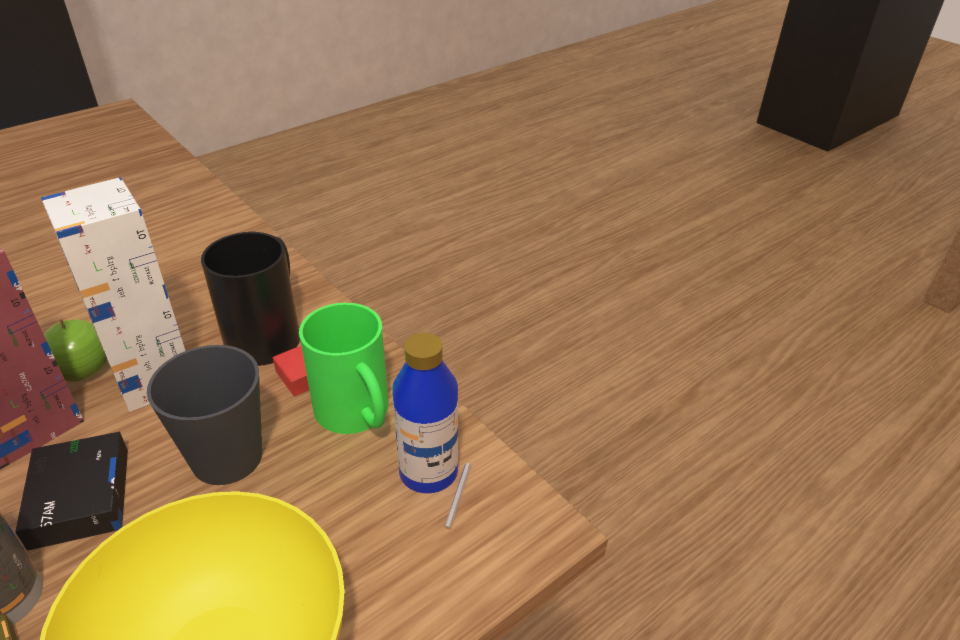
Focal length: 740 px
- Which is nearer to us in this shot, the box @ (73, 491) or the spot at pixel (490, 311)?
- The box @ (73, 491).
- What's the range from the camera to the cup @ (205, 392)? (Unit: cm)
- 67.4 centimeters.
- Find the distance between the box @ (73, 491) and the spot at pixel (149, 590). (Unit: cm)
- 12.5 centimeters.
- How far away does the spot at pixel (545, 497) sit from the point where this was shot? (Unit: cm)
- 65.5 centimeters.
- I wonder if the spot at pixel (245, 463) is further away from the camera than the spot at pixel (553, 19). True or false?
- False.
